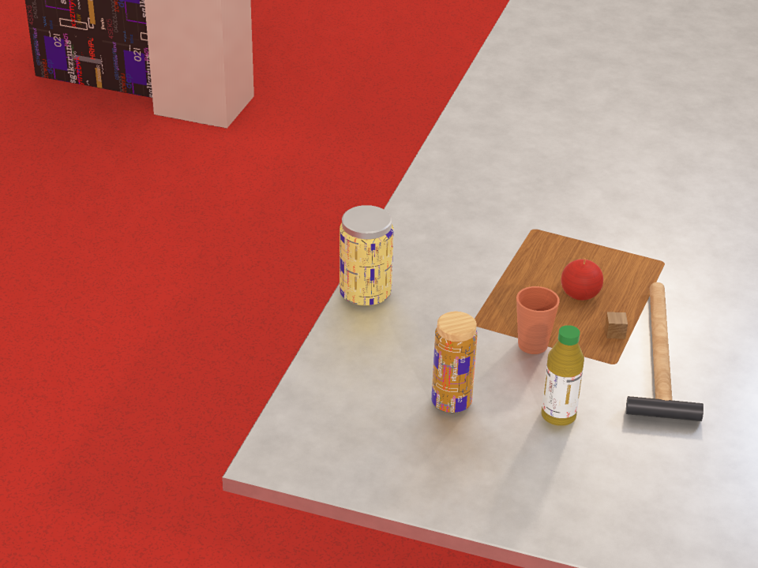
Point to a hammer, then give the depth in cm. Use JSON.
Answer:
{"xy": [662, 371], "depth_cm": 213.4}

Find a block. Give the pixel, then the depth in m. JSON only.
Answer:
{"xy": [616, 325], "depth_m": 2.221}

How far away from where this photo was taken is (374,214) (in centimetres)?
224.5

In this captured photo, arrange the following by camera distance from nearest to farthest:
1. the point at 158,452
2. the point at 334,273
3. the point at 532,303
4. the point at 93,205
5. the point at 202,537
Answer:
1. the point at 532,303
2. the point at 202,537
3. the point at 158,452
4. the point at 334,273
5. the point at 93,205

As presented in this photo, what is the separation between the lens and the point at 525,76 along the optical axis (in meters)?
2.945

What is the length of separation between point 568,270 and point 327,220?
1567mm

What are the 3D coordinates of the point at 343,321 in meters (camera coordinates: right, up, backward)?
(-0.056, -0.060, -2.257)

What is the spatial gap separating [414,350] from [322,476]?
12.33 inches

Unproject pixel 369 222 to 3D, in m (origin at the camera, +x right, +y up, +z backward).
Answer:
(-0.016, 0.098, -2.227)

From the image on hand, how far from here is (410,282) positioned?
234.8cm

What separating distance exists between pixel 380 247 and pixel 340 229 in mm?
73

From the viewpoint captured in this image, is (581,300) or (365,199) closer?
(581,300)

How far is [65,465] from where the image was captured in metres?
3.006

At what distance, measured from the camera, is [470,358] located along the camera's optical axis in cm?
202.8

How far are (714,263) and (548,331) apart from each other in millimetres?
406

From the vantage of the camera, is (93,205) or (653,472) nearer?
(653,472)

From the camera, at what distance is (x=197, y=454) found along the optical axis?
119.85 inches

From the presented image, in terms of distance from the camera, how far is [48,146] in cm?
406.6

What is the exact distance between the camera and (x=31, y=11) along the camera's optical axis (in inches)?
167.92
